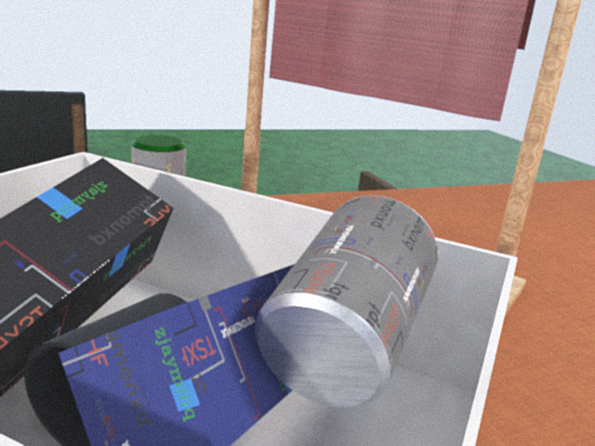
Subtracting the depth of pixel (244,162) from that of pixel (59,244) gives -31.2 cm.
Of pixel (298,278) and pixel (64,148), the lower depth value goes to pixel (298,278).
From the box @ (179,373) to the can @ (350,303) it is 8.4 cm.
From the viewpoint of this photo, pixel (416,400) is 43.1 cm away.
